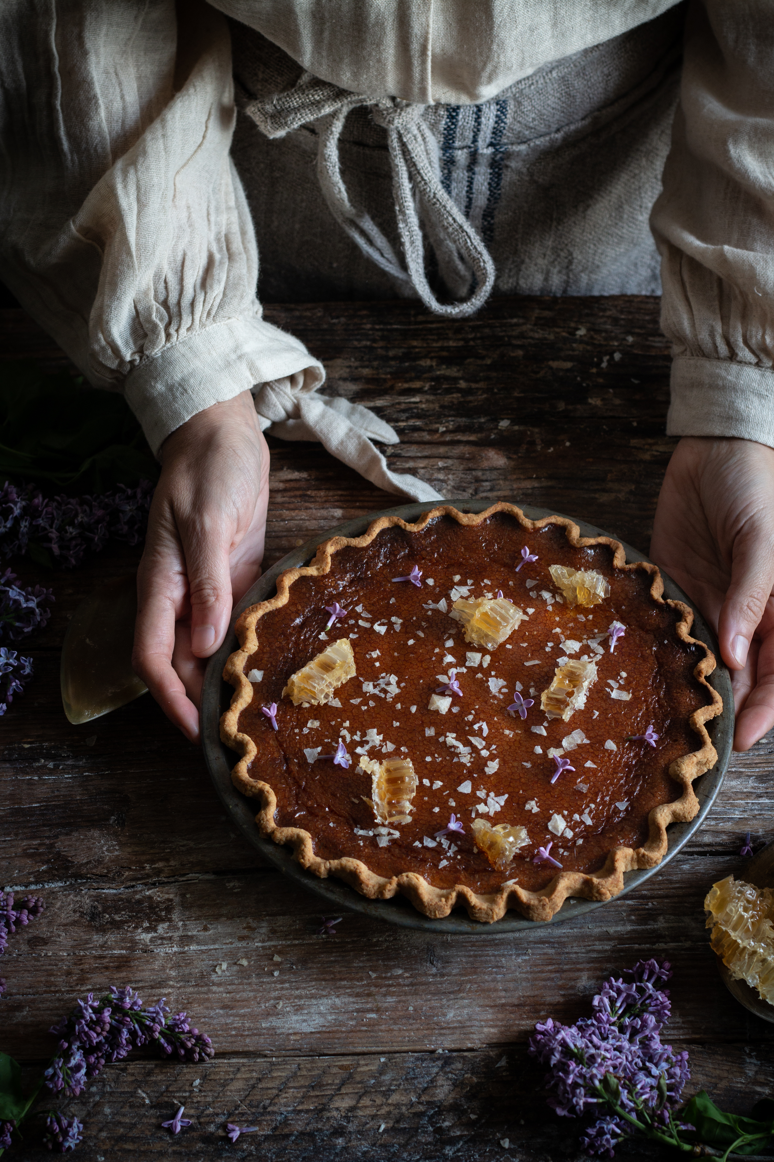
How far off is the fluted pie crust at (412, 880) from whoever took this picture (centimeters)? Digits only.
52.2
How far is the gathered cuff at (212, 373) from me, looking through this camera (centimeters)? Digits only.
65.0
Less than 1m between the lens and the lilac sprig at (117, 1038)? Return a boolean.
true
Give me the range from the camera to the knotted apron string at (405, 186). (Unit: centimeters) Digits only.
69.5
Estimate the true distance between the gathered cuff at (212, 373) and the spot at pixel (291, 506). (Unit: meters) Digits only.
0.099
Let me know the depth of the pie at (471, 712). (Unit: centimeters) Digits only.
58.3
